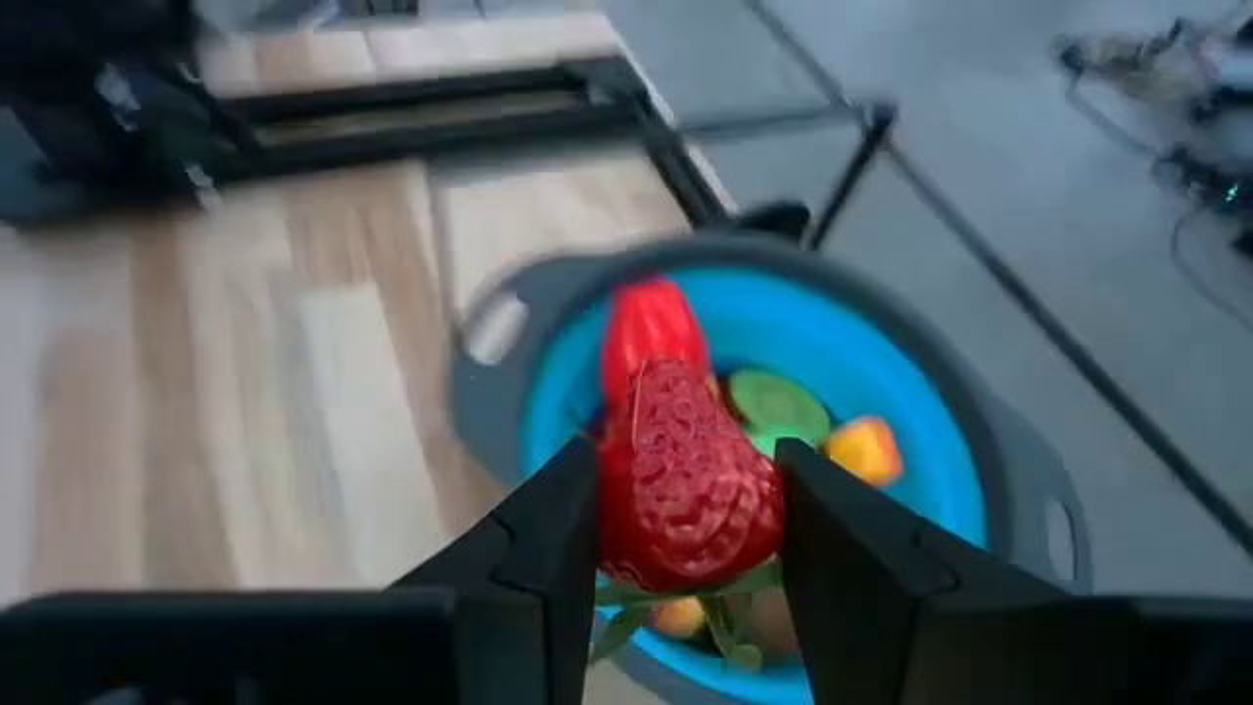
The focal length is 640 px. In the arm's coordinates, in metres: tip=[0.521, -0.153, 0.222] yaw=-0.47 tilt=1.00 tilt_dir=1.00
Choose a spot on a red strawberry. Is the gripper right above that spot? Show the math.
Red strawberry: pixel (674, 488)
Going straight down, the gripper lands at: (689, 464)
Error right in the picture ≈ -0.007 m
Error up in the picture ≈ -0.013 m
Picture right, in the arm's axes = (cos(yaw), sin(yaw)) = (cos(-0.47), sin(-0.47)) = (0.892, -0.453)
Picture up, in the arm's axes = (-sin(yaw), cos(yaw)) = (0.453, 0.892)
Move = error right × picture right + error up × picture up = -0.007 × (0.892, -0.453) + (-0.013) × (0.453, 0.892) = (-0.012, -0.008) m
Goal = tip + move = (0.521, -0.153) + (-0.012, -0.008) = (0.509, -0.161) m
Length of the move = √((-0.012)² + (-0.008)²) = 0.014 m
Lined up (within 0.02 m)? 0.014 < 0.02, so yes
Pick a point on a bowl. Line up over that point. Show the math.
Bowl: pixel (940, 392)
Going straight down, the gripper lands at: (689, 464)
Error right in the picture ≈ 0.140 m
Error up in the picture ≈ 0.099 m
Picture right, in the arm's axes = (cos(yaw), sin(yaw)) = (cos(-0.47), sin(-0.47)) = (0.892, -0.453)
Picture up, in the arm's axes = (-sin(yaw), cos(yaw)) = (0.453, 0.892)
Move = error right × picture right + error up × picture up = 0.140 × (0.892, -0.453) + 0.099 × (0.453, 0.892) = (0.170, 0.025) m
Goal = tip + move = (0.521, -0.153) + (0.170, 0.025) = (0.691, -0.128) m
Length of the move = √(0.170² + 0.025²) = 0.172 m
Lined up before moving (within 0.02 m)? 0.172 ≥ 0.02, so no
